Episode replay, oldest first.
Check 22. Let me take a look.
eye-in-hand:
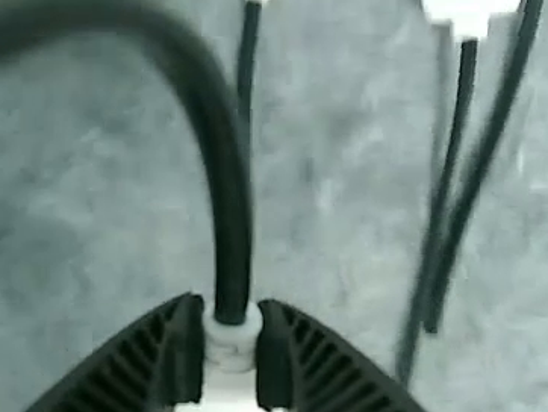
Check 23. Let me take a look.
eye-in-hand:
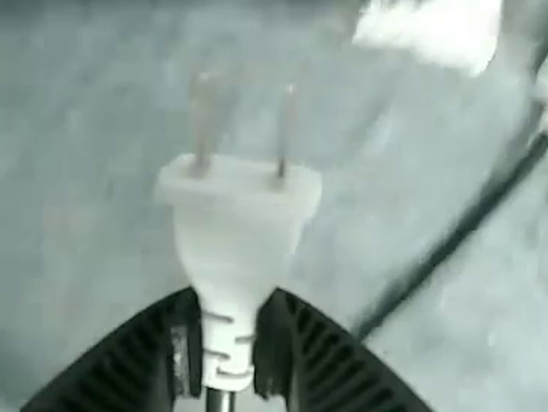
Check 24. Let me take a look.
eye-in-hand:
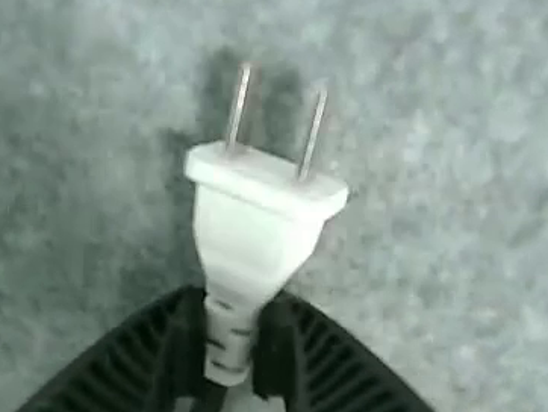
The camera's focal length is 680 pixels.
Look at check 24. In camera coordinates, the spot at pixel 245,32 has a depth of 0.106m.
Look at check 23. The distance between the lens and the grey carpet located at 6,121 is 0.204m.
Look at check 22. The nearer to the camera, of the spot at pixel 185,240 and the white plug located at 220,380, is the white plug located at 220,380.
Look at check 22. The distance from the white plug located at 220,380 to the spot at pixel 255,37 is 0.146m.
